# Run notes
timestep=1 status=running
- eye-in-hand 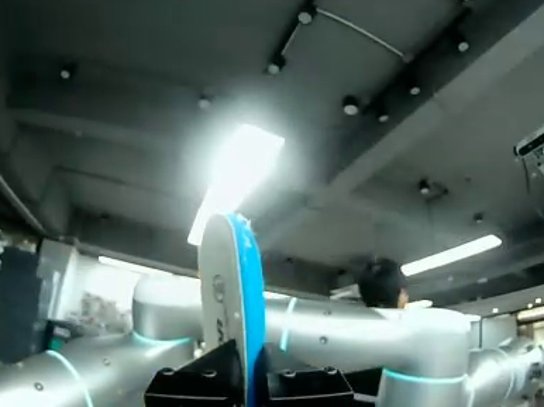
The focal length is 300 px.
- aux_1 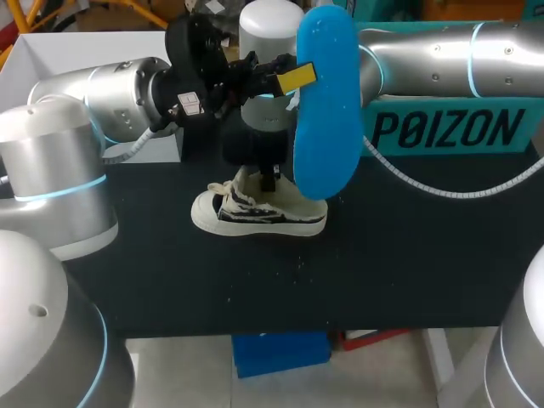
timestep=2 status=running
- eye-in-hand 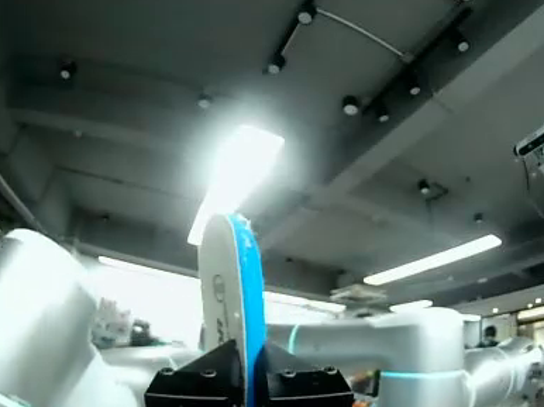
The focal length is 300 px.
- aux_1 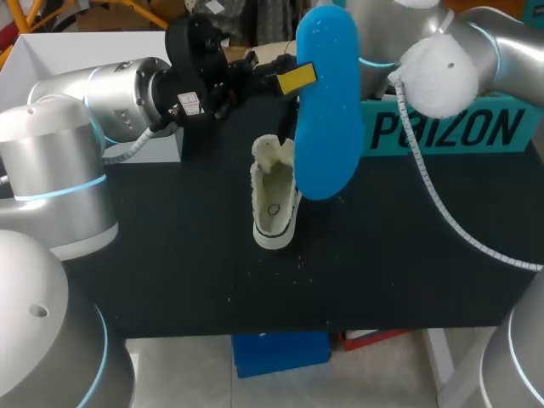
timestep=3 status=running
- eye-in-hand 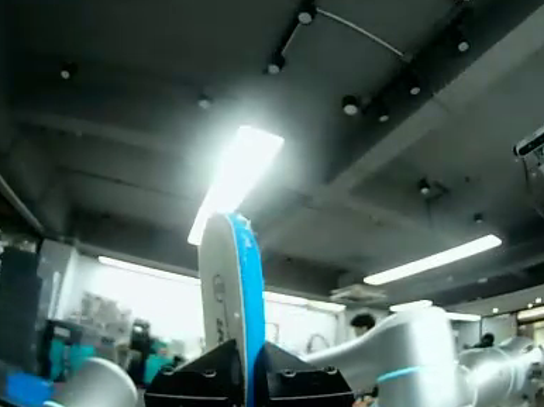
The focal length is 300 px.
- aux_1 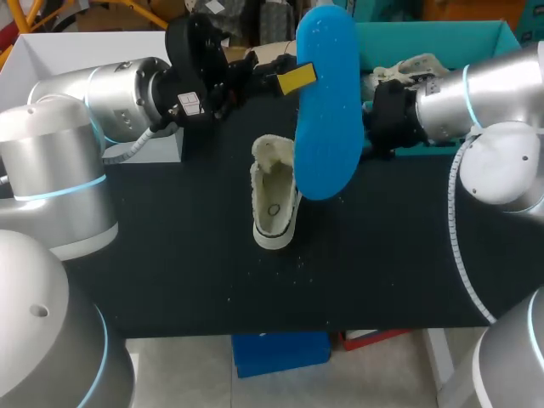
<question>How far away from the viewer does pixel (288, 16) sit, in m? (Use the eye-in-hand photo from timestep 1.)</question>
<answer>1.54 m</answer>
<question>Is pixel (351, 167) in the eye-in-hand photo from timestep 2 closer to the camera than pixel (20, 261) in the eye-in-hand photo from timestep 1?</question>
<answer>no</answer>
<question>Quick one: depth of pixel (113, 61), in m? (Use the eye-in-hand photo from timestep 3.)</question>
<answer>1.84 m</answer>
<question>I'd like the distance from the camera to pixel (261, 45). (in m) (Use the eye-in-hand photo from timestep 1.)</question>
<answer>1.75 m</answer>
